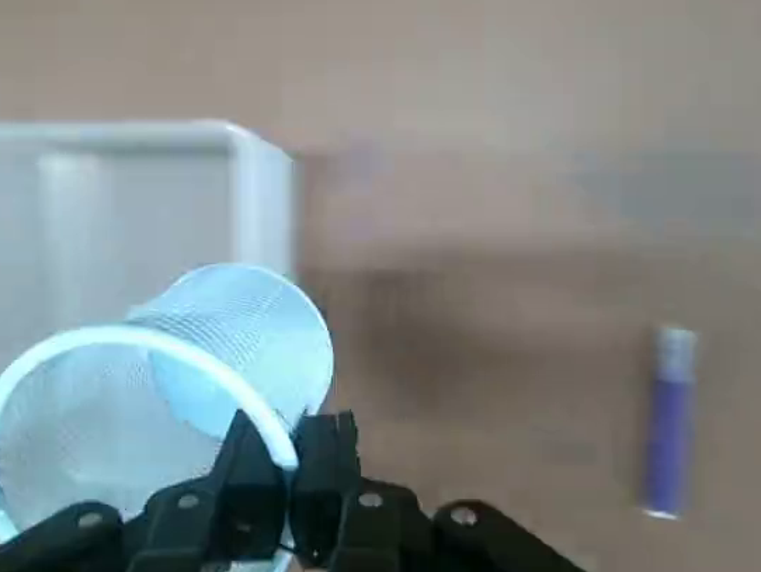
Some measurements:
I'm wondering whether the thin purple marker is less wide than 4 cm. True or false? true
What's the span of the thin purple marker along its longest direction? 13.2 cm
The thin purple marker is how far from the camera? 35.3 cm
